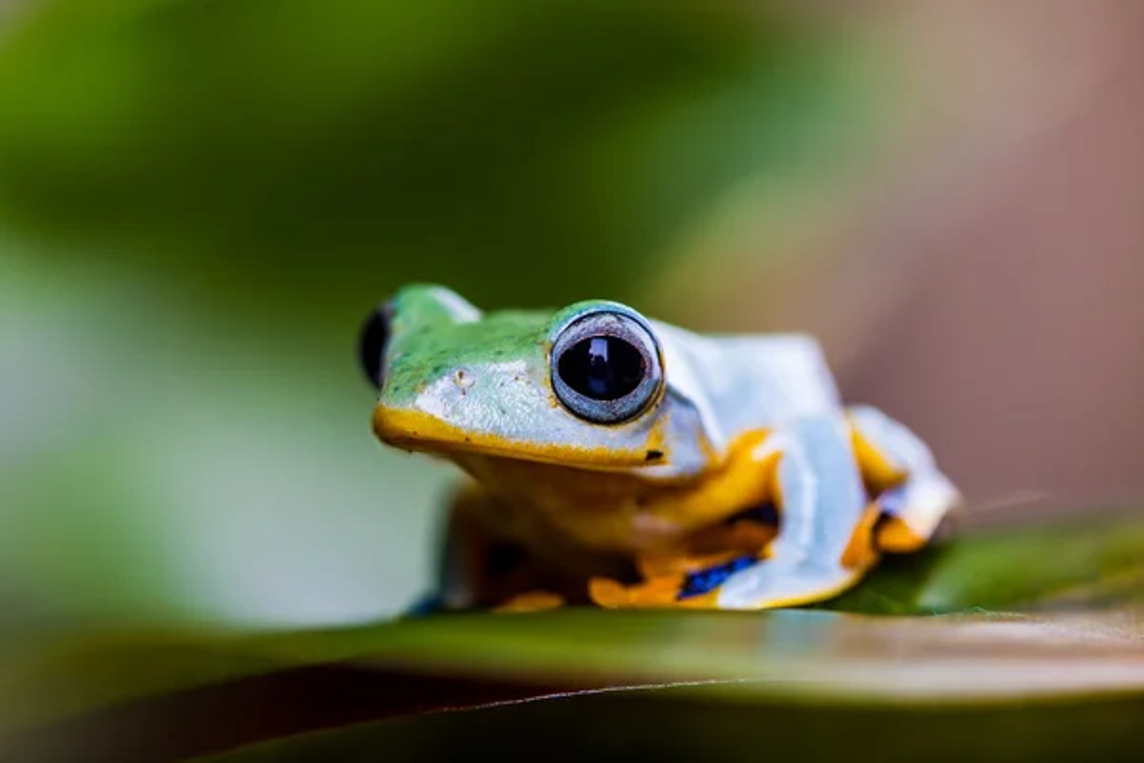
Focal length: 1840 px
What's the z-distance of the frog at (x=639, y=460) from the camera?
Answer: About 152 millimetres.
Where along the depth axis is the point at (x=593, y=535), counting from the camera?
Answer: About 163 millimetres.
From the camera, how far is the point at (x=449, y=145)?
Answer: About 184 millimetres.
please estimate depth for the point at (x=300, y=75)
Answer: About 182 millimetres.
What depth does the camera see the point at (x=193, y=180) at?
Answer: About 176 millimetres.
